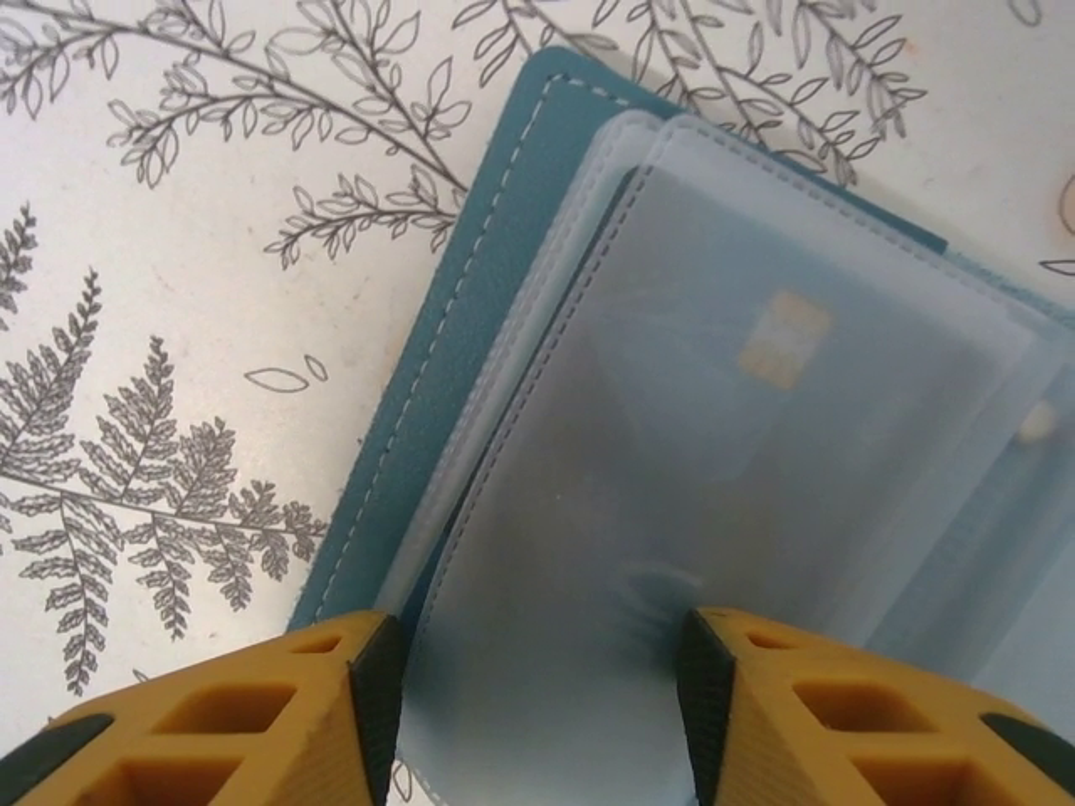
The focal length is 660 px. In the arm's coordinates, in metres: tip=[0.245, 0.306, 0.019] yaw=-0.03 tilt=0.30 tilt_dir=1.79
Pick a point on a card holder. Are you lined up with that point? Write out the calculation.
Card holder: at (437, 336)
Where the gripper would land: (546, 623)
Error right in the picture ≈ -0.015 m
Error up in the picture ≈ 0.043 m
Picture right, in the arm's axes = (cos(yaw), sin(yaw)) = (cos(-0.03), sin(-0.03)) = (1.000, -0.030)
Picture up, in the arm's axes = (-sin(yaw), cos(yaw)) = (0.030, 1.000)
Move = error right × picture right + error up × picture up = -0.015 × (1.000, -0.030) + 0.043 × (0.030, 1.000) = (-0.014, 0.043) m
Goal = tip + move = (0.245, 0.306) + (-0.014, 0.043) = (0.231, 0.349) m
Length of the move = √((-0.014)² + 0.043²) = 0.045 m
Lined up (within 0.02 m)? 0.045 ≥ 0.02, so no
